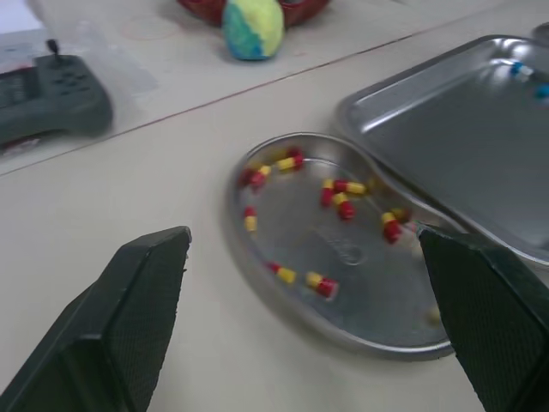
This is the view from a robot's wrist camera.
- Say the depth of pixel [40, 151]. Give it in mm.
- 274 mm.
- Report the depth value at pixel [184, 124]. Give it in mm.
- 299 mm.
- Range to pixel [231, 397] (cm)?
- 15.3 cm.
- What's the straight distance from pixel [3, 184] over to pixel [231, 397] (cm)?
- 23.1 cm.
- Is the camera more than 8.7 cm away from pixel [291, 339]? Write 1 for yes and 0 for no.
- 1
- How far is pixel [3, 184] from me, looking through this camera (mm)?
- 248 mm.
